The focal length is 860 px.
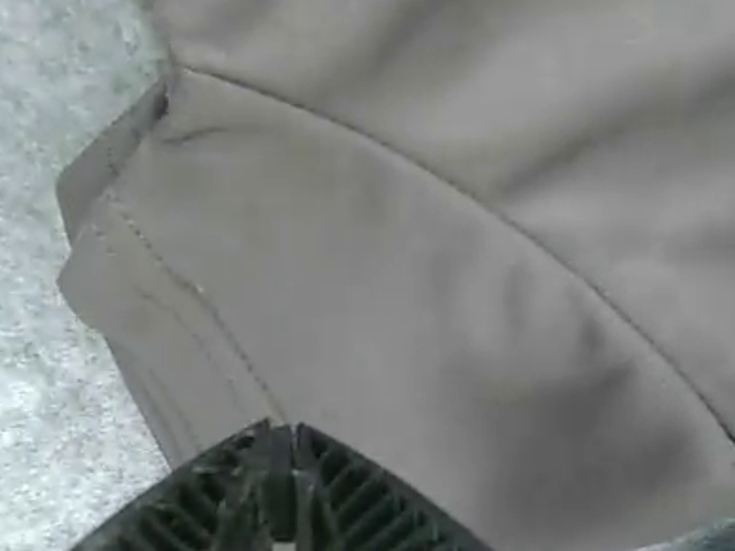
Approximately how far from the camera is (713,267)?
0.160 meters

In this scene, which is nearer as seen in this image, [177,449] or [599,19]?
[599,19]

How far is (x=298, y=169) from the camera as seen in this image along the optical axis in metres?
0.157

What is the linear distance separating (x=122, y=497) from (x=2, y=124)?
0.265 feet

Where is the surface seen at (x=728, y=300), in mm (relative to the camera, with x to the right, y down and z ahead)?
(67, 5, 162)

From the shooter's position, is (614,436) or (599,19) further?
(614,436)

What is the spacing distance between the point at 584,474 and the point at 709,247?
0.050m

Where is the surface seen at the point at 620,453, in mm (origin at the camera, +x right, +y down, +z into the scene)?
(50, 35, 170)

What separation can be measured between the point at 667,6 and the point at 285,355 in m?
0.090

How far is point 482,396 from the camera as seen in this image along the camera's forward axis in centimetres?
17.0

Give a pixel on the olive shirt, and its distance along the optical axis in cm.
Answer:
(504, 120), 15.0 cm

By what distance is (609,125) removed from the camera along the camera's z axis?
0.496ft

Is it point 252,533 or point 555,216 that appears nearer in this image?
point 252,533

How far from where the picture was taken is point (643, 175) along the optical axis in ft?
0.508

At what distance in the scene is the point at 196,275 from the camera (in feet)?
0.541

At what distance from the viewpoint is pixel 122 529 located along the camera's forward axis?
9.9 centimetres

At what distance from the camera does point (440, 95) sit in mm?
150

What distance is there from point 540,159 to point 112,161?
3.01 inches
